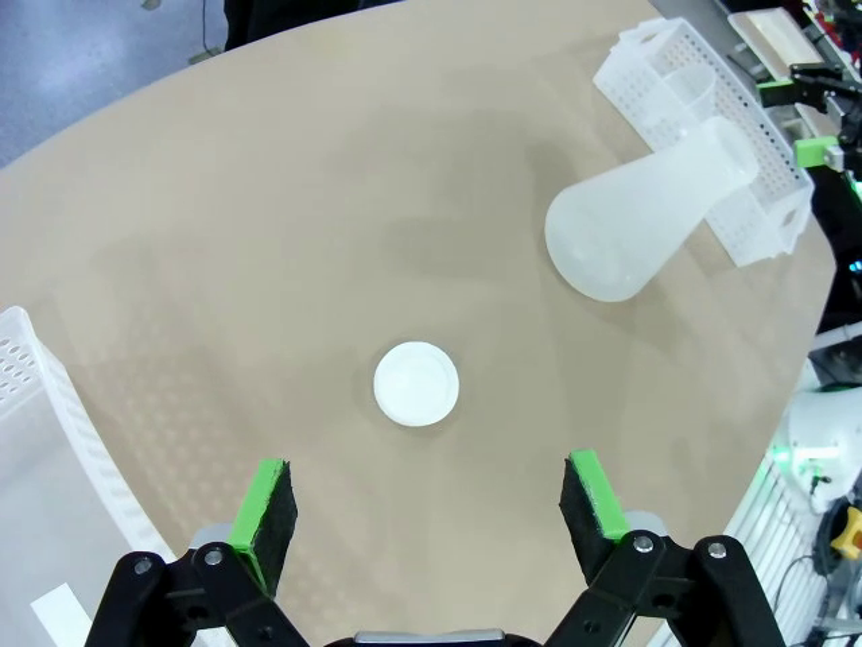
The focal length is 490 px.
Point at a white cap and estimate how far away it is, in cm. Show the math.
Location: (418, 384)
Opposite edges: (405, 343), (426, 425)
Size in pixels = √((426 - 405)² + (425 - 343)²) = 85 px
Real size ≈ 5.3 cm
Distance = focal length · real size / size in pixels = 490 · 5.3 / 85 = 30.6 cm
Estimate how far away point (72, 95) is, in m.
1.088
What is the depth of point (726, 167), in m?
0.243
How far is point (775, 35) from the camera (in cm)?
120.4
